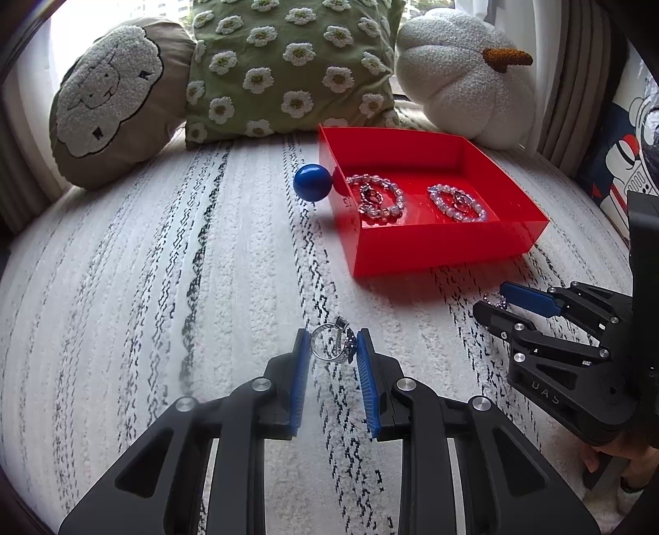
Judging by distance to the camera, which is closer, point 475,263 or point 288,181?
point 475,263

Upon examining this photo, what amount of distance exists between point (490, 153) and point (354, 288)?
43.3cm

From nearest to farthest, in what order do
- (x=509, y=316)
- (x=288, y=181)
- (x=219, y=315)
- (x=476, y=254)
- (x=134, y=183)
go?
(x=509, y=316), (x=219, y=315), (x=476, y=254), (x=288, y=181), (x=134, y=183)

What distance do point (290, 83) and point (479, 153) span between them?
0.277 meters

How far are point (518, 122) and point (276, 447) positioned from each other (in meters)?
0.600

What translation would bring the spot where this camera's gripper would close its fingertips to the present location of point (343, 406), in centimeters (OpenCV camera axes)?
(0.9, 4.3, 0.3)

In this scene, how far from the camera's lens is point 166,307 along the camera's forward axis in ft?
0.555

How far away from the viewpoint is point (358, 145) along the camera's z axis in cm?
26.8

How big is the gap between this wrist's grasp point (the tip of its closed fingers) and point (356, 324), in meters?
0.040

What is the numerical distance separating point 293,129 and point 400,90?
14.13 inches

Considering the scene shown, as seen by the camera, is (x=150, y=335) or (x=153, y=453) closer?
(x=153, y=453)

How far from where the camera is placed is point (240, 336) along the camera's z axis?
0.159 metres

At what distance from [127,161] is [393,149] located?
0.419 meters

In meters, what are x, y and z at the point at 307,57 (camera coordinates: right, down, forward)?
(-0.031, -0.313, 0.267)

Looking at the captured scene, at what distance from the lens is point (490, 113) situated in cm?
32.0

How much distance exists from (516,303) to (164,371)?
26.9 centimetres

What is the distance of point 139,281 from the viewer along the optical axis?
18.3cm

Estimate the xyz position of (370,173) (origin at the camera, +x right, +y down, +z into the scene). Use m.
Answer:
(0.050, -0.118, 0.280)

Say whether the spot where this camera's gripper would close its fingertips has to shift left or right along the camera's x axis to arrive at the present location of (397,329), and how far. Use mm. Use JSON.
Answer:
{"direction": "right", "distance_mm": 47}

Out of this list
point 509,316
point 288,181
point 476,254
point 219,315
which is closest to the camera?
point 509,316

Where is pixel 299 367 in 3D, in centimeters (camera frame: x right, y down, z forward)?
(-1.1, 3.6, 9.2)

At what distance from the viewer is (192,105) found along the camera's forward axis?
0.992 feet

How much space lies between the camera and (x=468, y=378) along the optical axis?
14.1 centimetres

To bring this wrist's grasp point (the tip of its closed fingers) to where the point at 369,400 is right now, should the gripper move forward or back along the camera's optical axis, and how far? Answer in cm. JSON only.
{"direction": "back", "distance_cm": 5.3}

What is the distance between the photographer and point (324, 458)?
113mm

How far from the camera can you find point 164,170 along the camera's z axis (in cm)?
30.9

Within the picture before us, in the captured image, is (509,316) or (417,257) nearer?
(509,316)
